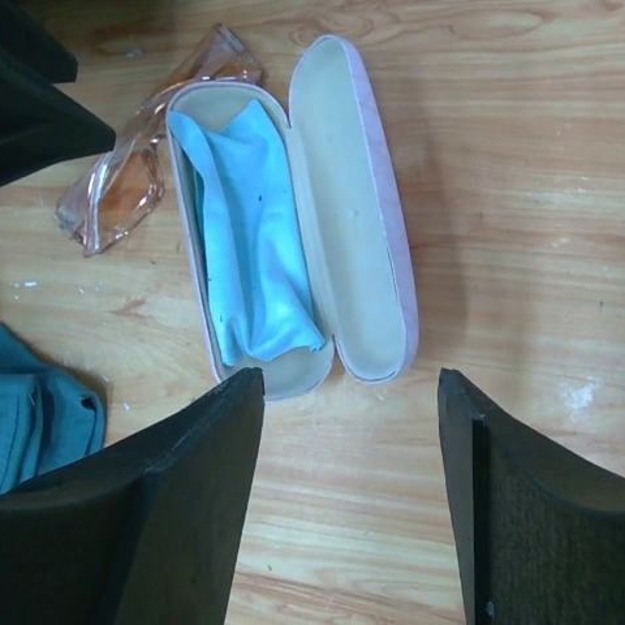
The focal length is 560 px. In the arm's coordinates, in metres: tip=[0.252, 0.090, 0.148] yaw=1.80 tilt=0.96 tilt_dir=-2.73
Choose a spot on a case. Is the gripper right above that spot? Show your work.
Case: pixel (332, 130)
Going straight down, the gripper lands at: (427, 367)
Offset right in the picture ≈ -0.042 m
Offset up in the picture ≈ 0.116 m
Picture right, in the arm's axes = (cos(yaw), sin(yaw)) = (cos(1.80), sin(1.80)) = (-0.227, 0.974)
Picture up, in the arm's axes = (-sin(yaw), cos(yaw)) = (-0.974, -0.227)
Move = offset right × picture right + offset up × picture up = -0.042 × (-0.227, 0.974) + 0.116 × (-0.974, -0.227) = (-0.103, -0.067) m
Target = tip + move = (0.252, 0.090) + (-0.103, -0.067) = (0.149, 0.023) m
Length of the move = √((-0.103)² + (-0.067)²) = 0.123 m
Lined up (within 0.02 m)? 0.123 ≥ 0.02, so no
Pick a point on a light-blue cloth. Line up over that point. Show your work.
Light-blue cloth: pixel (259, 287)
Going straight down, the gripper lands at: (427, 367)
Offset right in the picture ≈ -0.078 m
Offset up in the picture ≈ 0.040 m
Picture right, in the arm's axes = (cos(yaw), sin(yaw)) = (cos(1.80), sin(1.80)) = (-0.227, 0.974)
Picture up, in the arm's axes = (-sin(yaw), cos(yaw)) = (-0.974, -0.227)
Move = offset right × picture right + offset up × picture up = -0.078 × (-0.227, 0.974) + 0.040 × (-0.974, -0.227) = (-0.021, -0.085) m
Target = tip + move = (0.252, 0.090) + (-0.021, -0.085) = (0.231, 0.005) m
Length of the move = √((-0.021)² + (-0.085)²) = 0.088 m
Lined up to begin with (within 0.02 m)? 0.088 ≥ 0.02, so no
